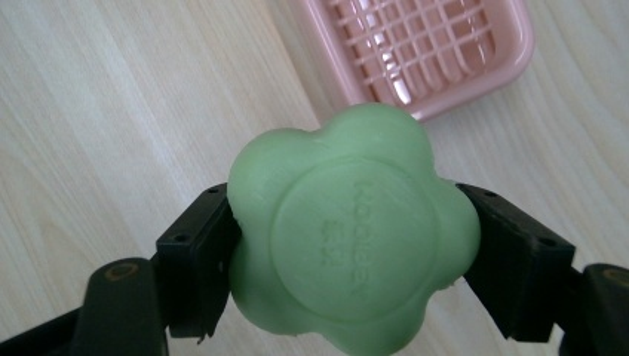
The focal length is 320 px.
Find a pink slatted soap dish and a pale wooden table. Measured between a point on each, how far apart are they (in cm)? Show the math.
Pink slatted soap dish: pixel (511, 63), depth ≈ 13.3 cm
Pale wooden table: pixel (112, 111), depth ≈ 16.4 cm
Difference across the image ≈ 18.6 cm
Depth difference = 16.4 - 13.3 = 3.1 cm
Total distance = √(difference across the image² + depth difference²) = √(18.6² + 3.1²) = 18.9 cm
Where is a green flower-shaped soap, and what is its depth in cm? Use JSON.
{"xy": [352, 232], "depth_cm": 6.8}
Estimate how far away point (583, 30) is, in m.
0.165
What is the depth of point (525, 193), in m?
0.171
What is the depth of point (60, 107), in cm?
16.3
